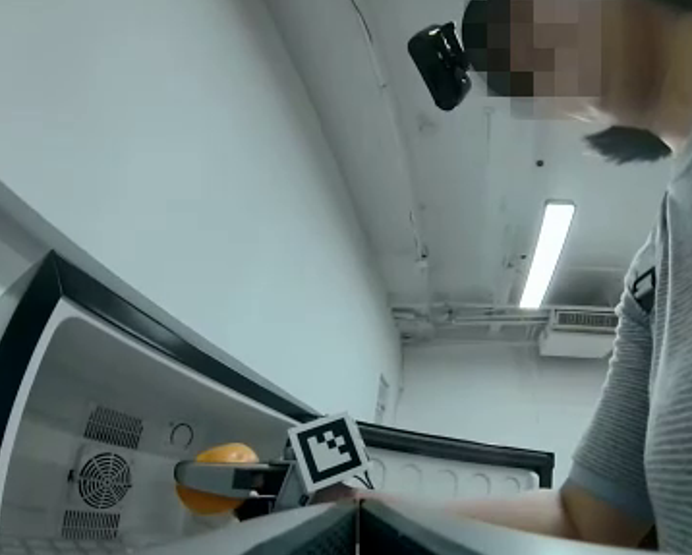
How far away from the viewer does the spot at (x=348, y=273) sit (m)? Number only.

2.32

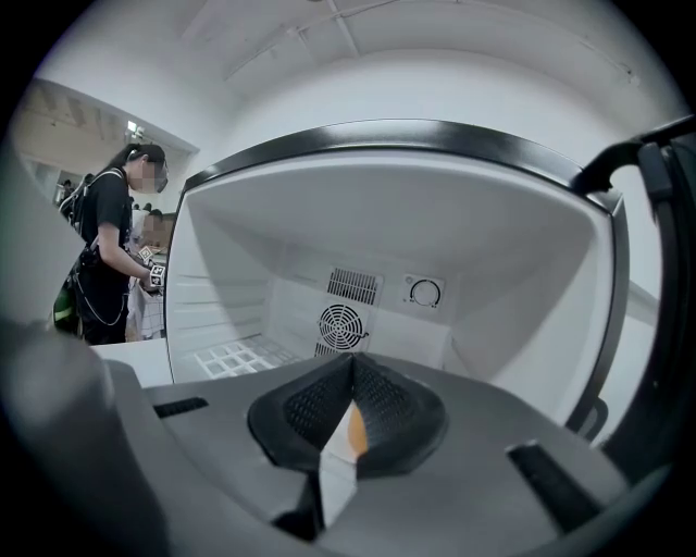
How far away from the viewer does the spot at (x=273, y=197) sit (m)? Number only.

0.12

